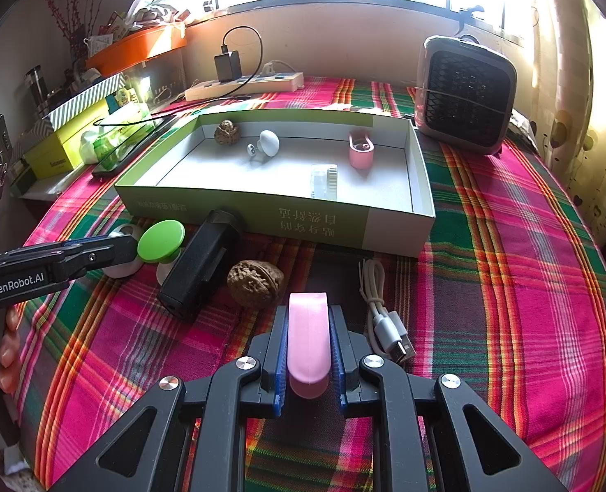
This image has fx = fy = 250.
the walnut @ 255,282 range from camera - 0.118 m
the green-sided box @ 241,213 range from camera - 0.154 m
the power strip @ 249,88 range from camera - 0.408 m
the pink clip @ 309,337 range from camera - 0.101 m
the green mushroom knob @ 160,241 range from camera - 0.132 m
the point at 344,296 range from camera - 0.136 m
